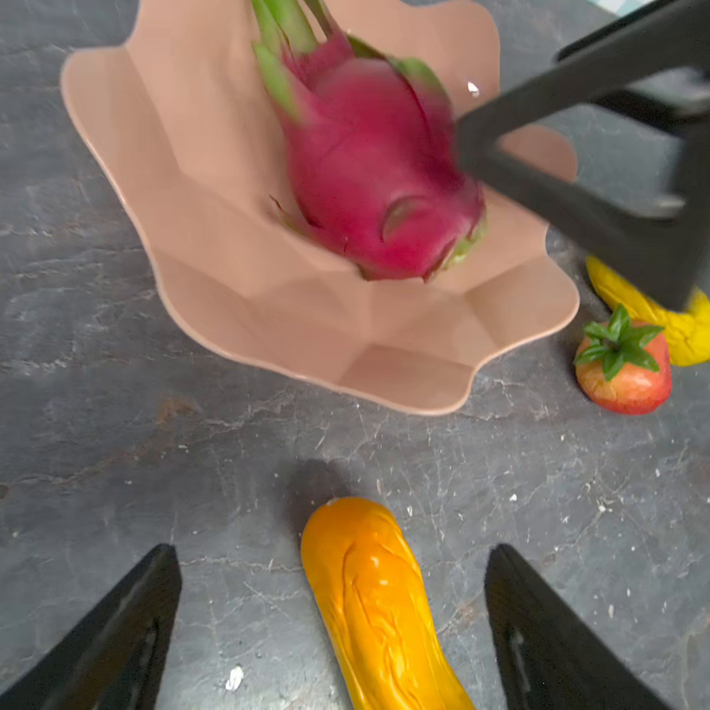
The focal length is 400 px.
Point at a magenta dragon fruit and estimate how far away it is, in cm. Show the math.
Pixel: (373, 178)
Edges: (285, 159), (449, 102)
Span in pixels = sqrt((449 - 285)^2 + (159 - 102)^2) = 174 px
Real span ≈ 7.6 cm
Distance from the camera = focal length * real span / span in pixels = 400 * 7.6 / 174 = 17.5 cm
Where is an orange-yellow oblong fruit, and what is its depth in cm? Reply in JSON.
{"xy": [382, 602], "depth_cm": 15.9}
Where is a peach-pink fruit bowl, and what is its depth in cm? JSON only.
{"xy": [196, 184], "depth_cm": 19.7}
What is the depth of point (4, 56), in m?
0.206
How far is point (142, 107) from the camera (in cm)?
17.1
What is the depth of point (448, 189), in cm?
17.3
